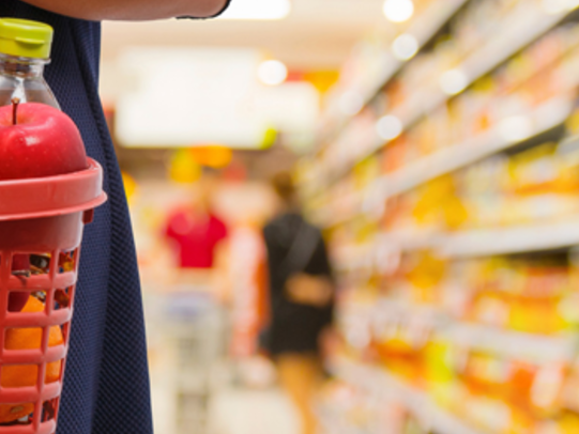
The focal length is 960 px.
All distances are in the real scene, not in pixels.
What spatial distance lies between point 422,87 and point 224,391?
5725 mm

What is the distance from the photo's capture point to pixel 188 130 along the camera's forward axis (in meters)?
9.41

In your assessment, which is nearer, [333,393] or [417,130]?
[417,130]

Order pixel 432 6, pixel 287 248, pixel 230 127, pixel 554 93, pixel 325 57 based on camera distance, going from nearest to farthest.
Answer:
pixel 554 93 → pixel 432 6 → pixel 287 248 → pixel 230 127 → pixel 325 57

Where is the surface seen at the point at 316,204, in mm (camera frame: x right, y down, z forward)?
(279, -128, 10126)

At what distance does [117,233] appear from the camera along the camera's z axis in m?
0.89

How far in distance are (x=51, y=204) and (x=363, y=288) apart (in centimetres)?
672

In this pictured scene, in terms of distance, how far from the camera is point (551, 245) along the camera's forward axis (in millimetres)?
3319

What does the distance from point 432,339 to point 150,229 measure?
9.34 meters

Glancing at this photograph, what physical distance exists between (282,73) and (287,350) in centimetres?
631

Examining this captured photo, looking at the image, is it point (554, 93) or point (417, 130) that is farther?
point (417, 130)

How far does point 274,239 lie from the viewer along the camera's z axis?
604 cm

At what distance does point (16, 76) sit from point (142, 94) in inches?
347

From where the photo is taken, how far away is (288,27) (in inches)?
384

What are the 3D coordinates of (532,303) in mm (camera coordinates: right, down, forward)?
(914, 326, 3637)

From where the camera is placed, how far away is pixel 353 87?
7.62 meters

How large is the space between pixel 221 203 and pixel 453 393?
998 cm

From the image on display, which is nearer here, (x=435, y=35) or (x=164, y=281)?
(x=435, y=35)

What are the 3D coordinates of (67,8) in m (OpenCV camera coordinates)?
(-0.18, -0.17, 0.75)

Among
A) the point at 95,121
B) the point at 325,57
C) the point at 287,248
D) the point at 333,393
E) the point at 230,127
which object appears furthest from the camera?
the point at 325,57

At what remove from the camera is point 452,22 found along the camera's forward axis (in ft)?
16.8

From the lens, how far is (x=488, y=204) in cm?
404

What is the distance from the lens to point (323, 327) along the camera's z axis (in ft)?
19.3
